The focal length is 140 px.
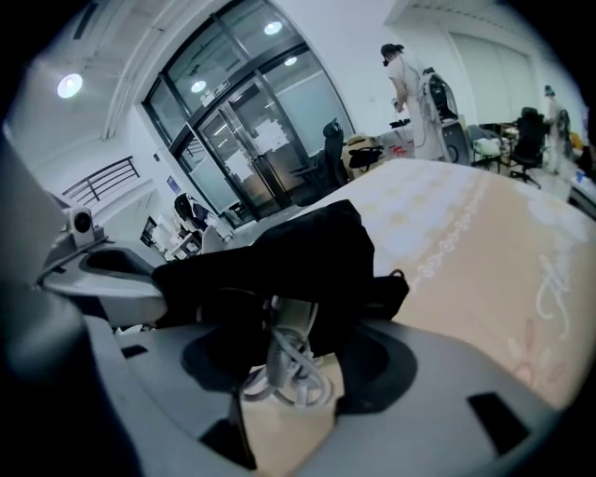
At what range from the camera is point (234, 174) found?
258.0cm

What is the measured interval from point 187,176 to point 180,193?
43.1 centimetres

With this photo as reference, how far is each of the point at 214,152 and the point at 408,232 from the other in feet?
10.917

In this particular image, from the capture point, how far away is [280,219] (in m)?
2.648

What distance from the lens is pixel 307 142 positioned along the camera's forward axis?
209.9 cm

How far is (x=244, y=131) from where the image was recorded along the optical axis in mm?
2032

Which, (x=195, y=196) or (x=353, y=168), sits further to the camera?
(x=195, y=196)

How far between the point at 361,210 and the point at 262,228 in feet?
8.733

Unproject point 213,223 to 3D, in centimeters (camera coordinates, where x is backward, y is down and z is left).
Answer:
(-276.7, -39.7, 185.4)

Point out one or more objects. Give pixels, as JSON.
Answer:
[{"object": "bag", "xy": [307, 252]}]

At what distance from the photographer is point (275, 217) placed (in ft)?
9.364

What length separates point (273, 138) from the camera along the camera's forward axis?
82.14 inches

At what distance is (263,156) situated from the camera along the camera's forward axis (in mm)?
2311

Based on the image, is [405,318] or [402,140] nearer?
[405,318]

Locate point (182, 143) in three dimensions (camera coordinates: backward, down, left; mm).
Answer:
(-2165, -2123, 2527)

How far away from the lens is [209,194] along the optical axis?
295.7cm

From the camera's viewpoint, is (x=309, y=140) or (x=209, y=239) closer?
(x=209, y=239)

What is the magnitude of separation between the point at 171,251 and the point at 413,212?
357.3 centimetres
